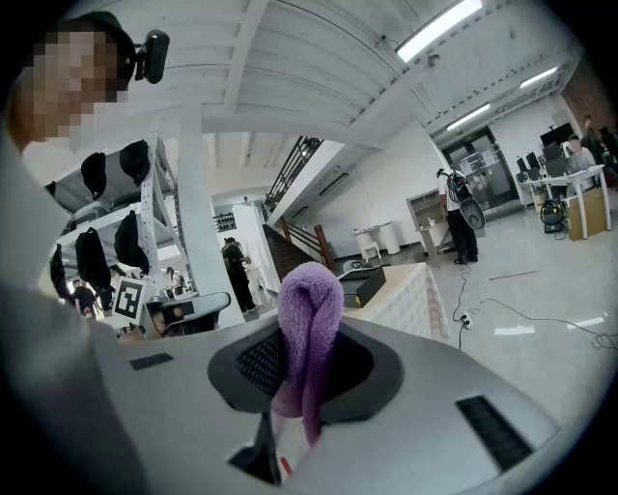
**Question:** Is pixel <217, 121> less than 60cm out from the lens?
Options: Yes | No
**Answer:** No

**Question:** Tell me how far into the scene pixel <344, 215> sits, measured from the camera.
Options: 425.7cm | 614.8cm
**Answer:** 425.7cm

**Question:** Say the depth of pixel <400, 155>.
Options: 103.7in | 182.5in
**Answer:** 103.7in

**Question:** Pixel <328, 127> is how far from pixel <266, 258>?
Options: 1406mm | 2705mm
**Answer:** 2705mm

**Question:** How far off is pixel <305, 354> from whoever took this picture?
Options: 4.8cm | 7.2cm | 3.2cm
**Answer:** 7.2cm

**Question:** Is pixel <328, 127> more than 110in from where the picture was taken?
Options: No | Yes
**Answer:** No

